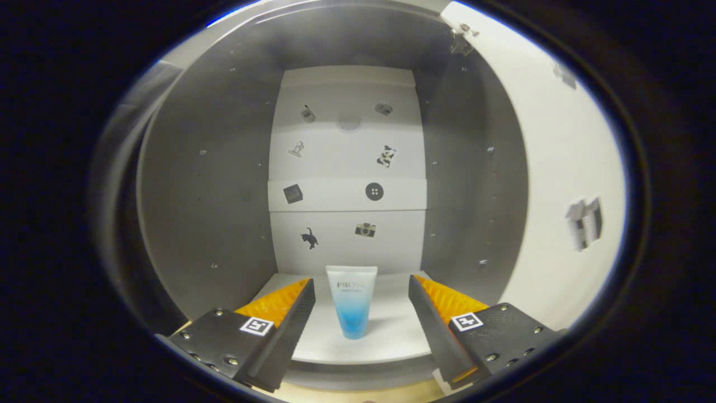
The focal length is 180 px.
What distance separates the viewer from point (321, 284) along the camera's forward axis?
347mm

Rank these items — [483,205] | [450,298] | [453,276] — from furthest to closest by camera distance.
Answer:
[453,276], [483,205], [450,298]

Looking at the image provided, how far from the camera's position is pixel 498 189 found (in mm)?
170

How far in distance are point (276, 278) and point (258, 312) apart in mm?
312

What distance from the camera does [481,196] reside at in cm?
20.4

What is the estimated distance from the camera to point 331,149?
0.37 meters

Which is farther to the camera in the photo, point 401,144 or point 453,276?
point 401,144

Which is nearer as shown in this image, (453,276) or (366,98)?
(453,276)

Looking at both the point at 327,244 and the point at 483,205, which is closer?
the point at 483,205

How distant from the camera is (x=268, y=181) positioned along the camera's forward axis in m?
0.36

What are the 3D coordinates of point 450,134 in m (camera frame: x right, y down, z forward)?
(0.150, -0.148, 0.266)

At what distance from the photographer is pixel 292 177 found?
366 millimetres

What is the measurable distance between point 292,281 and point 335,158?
0.32 metres

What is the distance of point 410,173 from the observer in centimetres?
38.6

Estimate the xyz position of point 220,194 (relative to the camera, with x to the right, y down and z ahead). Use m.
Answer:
(-0.195, -0.023, 0.196)

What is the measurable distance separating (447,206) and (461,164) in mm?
91

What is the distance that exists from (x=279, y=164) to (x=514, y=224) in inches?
16.73

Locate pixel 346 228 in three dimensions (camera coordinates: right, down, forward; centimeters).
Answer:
(-3.4, 4.8, 38.6)

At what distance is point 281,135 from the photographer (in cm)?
35.5

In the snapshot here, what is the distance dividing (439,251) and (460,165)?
186 millimetres

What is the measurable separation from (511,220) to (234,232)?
1.198ft

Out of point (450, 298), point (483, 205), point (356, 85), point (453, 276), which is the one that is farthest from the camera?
point (356, 85)

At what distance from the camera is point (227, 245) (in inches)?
8.09
